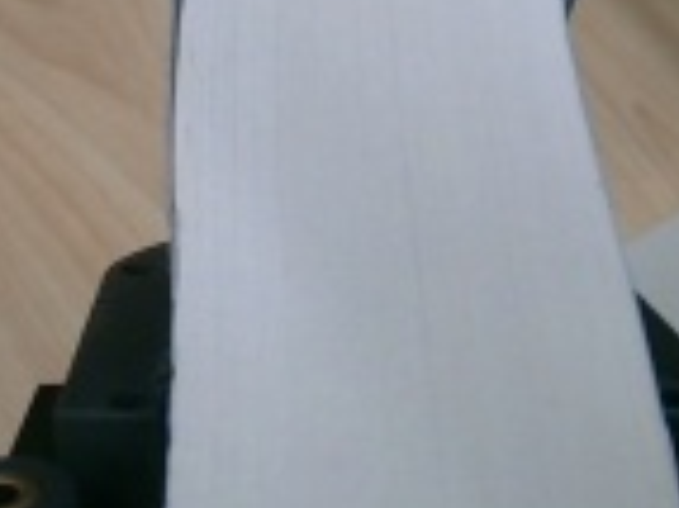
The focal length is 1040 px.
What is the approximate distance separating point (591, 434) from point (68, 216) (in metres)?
0.299

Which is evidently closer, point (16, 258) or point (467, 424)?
point (467, 424)

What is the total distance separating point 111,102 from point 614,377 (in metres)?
0.318

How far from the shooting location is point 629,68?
0.407 meters

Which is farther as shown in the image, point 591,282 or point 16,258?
point 16,258

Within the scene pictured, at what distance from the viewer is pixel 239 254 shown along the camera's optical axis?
7.7cm

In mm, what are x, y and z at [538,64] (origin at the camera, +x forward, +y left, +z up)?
(84, -16, 15)

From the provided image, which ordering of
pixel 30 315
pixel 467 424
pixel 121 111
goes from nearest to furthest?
1. pixel 467 424
2. pixel 30 315
3. pixel 121 111

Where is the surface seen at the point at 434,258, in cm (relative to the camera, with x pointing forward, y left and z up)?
(7.7, -0.7, 0.0)

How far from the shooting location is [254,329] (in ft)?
0.243

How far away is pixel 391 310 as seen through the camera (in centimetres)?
7.5

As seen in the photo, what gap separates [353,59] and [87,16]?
1.060 ft

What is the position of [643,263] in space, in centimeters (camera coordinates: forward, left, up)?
(37.1, -10.6, -0.3)

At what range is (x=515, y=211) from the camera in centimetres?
7.9

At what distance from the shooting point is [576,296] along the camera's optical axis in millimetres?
77

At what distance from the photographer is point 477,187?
0.261 feet

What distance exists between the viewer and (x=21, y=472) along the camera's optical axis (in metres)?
0.071

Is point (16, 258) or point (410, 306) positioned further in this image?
point (16, 258)

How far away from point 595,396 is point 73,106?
320 millimetres

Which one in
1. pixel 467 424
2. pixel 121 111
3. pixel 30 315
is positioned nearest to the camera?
pixel 467 424

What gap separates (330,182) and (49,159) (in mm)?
297

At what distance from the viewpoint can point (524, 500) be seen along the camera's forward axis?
2.74 inches
